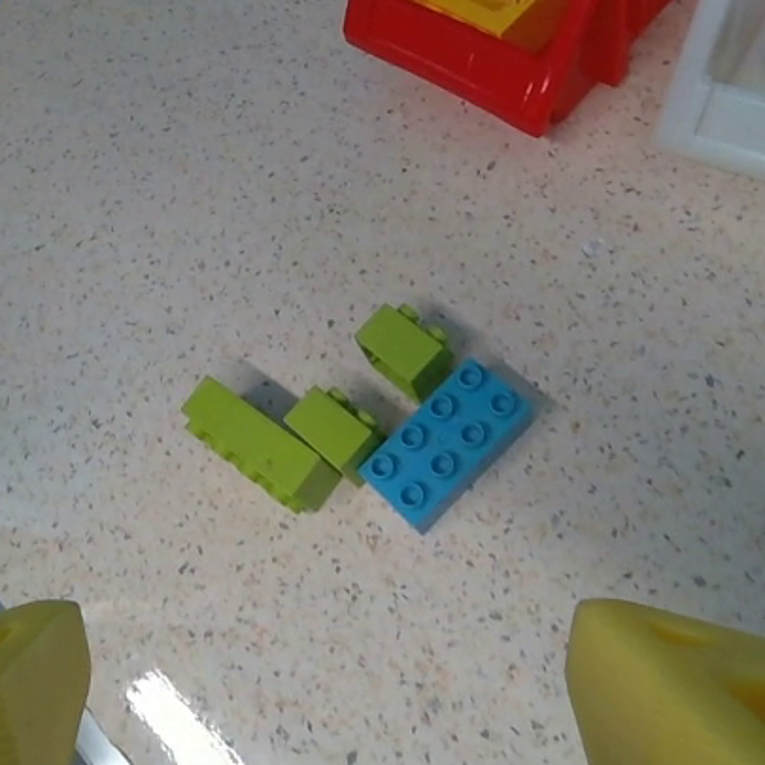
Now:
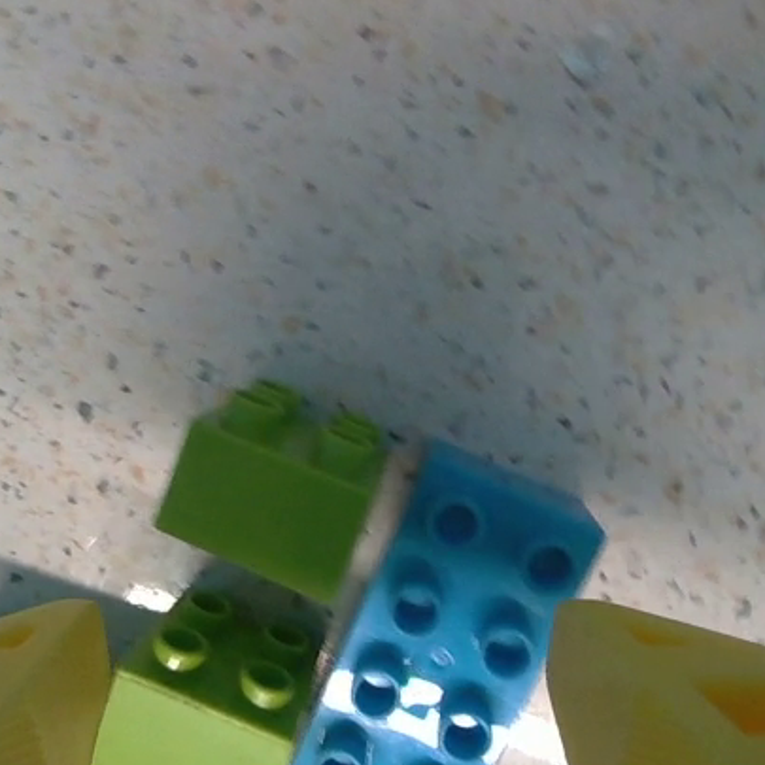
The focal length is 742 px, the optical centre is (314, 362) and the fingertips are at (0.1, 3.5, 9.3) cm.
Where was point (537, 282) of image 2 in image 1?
[543, 324]
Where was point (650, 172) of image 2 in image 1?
[604, 295]
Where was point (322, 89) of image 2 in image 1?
[481, 231]
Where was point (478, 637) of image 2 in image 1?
[462, 430]
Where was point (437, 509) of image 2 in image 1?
[463, 369]
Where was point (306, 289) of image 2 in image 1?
[445, 302]
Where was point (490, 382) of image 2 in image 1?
[508, 358]
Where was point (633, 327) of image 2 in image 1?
[578, 353]
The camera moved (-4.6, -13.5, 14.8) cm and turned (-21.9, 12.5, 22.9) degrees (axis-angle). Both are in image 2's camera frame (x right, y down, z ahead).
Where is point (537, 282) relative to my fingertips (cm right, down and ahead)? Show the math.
In image 1: (543, 324)
Lens distortion: small
With the camera's turn undone = (543, 324) rotated by (21.9, -12.5, -22.9) degrees = (298, -31)
Parallax in y = -31 - 282 = -313 px
Pixels from centre = -31 - 362 = -393 px
Depth = (focal length · move down - pixels from centre · move ahead) / parallax = (742 · (-13.5) - (-393) · 14.8) / (-313) = (-10017 - (-5816.4)) / (-313) = -4200.6 / (-313) = 13.4 cm
Right of the camera = (x - centre x) · depth / focal length = (537 - 314) · 13.4 / 742 = 4.0 cm
Down from the camera = (y - centre y) · depth / focal length = (282 - 362) · 13.4 / 742 = -1.4 cm
From the fingertips = (right, down, depth) - fingertips = (4.0, -1.4, 13.4) - (0.1, 3.5, 9.3) = (3.9, -4.9, 4.1) cm
Between the fingers? no
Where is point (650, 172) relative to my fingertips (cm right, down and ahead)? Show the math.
In image 1: (604, 295)
Lens distortion: small
With the camera's turn undone = (604, 295) rotated by (21.9, -12.5, -22.9) degrees = (347, -87)
Parallax in x = 347 - 650 = -303 px
Pixels from centre = 347 - 314 = 33 px
Depth = (focal length · move right - pixels from centre · move ahead) / parallax = (742 · (-4.6) - 33 · 14.8) / (-303) = (-3413.2 - 488.4) / (-303) = -3901.6 / (-303) = 12.9 cm
Right of the camera = (x - centre x) · depth / focal length = (650 - 314) · 12.9 / 742 = 5.8 cm
Down from the camera = (y - centre y) · depth / focal length = (172 - 362) · 12.9 / 742 = -3.3 cm
From the fingertips = (right, down, depth) - fingertips = (5.8, -3.3, 12.9) - (0.1, 3.5, 9.3) = (5.7, -6.8, 3.6) cm
Between the fingers? no
